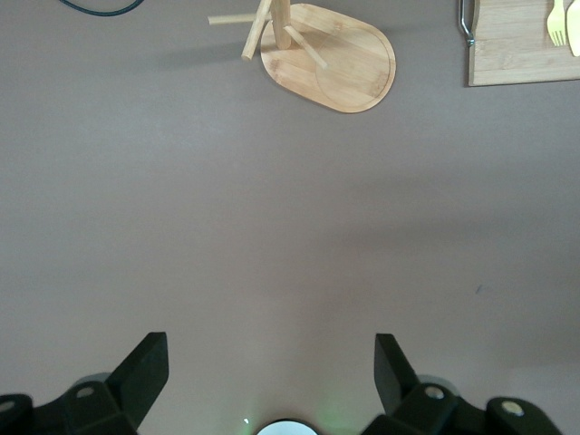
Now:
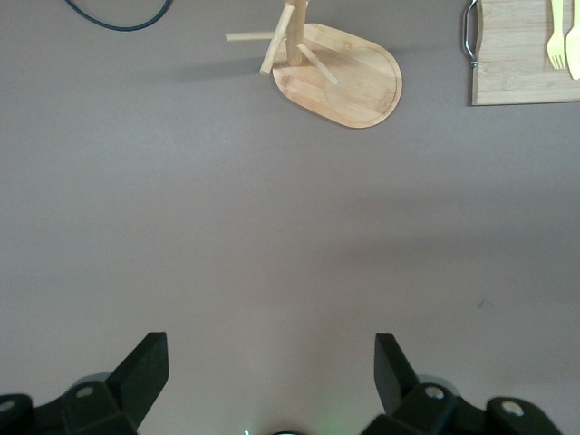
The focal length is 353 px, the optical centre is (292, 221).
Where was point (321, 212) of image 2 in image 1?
[315, 200]
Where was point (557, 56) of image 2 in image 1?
[558, 32]
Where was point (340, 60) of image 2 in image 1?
[330, 41]
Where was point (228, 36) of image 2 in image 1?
[211, 19]
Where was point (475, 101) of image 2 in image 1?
[471, 82]
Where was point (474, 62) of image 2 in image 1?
[470, 41]
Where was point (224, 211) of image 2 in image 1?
[216, 201]
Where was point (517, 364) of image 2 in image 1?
[514, 348]
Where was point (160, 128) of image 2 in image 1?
[148, 117]
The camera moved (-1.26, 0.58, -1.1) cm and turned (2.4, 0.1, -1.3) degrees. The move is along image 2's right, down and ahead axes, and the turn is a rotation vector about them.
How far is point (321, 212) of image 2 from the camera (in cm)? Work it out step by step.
In image 1: (315, 200)
Lens distortion: small
Corrected for the turn = (315, 200) rotated by (-2.4, -0.1, 1.3) degrees = (315, 215)
Disparity in x = 315 - 321 = -6 px, too small to triangulate
Depth ≈ 62.4 cm
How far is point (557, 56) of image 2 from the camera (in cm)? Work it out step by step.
In image 1: (558, 32)
Lens distortion: small
Corrected for the turn = (558, 32) rotated by (-2.4, -0.1, 1.3) degrees = (555, 57)
Disparity in x = 555 - 557 = -2 px, too small to triangulate
Depth ≈ 56.3 cm
